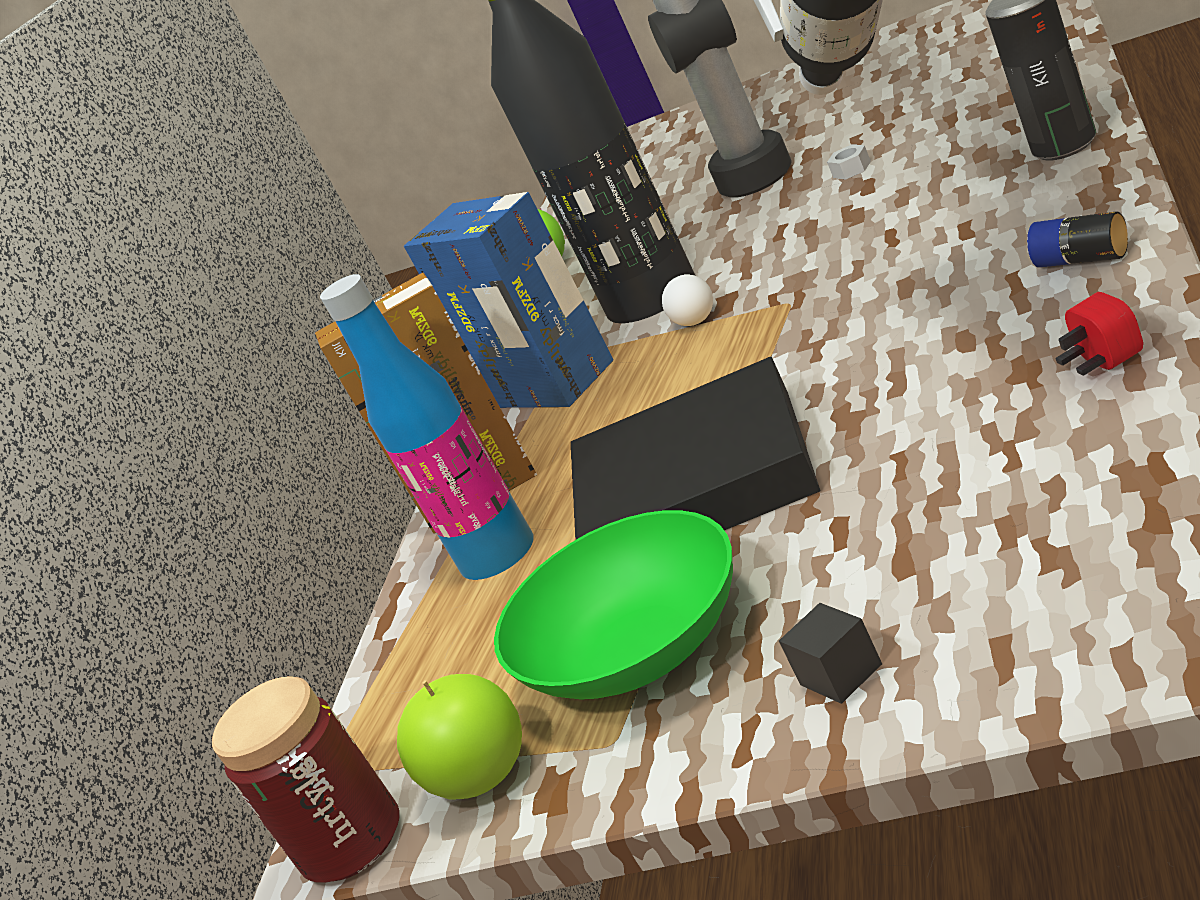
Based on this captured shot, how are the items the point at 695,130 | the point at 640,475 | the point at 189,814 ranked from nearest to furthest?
1. the point at 640,475
2. the point at 189,814
3. the point at 695,130

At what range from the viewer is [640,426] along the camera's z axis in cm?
110.9

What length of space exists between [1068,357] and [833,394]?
0.18m

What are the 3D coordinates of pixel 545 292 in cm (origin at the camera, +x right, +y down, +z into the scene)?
(-4.4, -12.7, 124.2)

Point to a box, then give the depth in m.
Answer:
[697, 455], 1.038 m

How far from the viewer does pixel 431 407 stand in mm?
1034

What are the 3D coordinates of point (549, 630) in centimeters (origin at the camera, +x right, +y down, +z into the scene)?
(-3.2, 11.4, 97.3)

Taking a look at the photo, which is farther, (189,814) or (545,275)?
(189,814)

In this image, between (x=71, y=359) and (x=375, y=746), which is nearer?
(x=375, y=746)

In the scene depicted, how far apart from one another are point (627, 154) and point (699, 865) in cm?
108.1

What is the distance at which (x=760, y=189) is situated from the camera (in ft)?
4.83

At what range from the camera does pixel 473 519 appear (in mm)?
1071

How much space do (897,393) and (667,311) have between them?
0.27 meters

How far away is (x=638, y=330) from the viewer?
1.33 meters

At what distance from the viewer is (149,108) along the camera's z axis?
1.60 meters

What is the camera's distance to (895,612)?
0.87 metres

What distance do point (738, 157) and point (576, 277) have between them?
0.19 meters

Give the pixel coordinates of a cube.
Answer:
(830, 652)

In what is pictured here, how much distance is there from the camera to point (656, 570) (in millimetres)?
983
